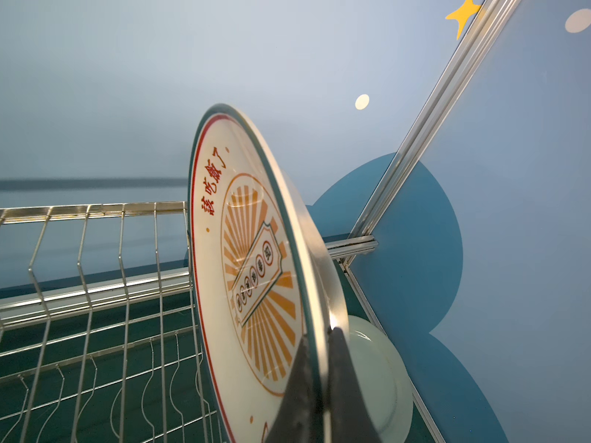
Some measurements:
Camera distance of the point at (226, 302)?
A) 9.9cm
B) 21.2cm
C) 14.5cm
Answer:
B
Is the point at (359, 257) more remote from the camera than the point at (331, 164)?
A) No
B) Yes
Answer:
B
The point at (331, 164) to the point at (226, 302), how far?
A) 33.7cm
B) 55.2cm
C) 12.6cm
D) 20.6cm
Answer:
A
What's the distance from my viewpoint to the point at (499, 426)?
A) 76.7cm
B) 42.0cm
Answer:
B
Order the point at (122, 52) and the point at (570, 155) by distance to the camera: which is closest?
A) the point at (122, 52)
B) the point at (570, 155)
Answer:
A
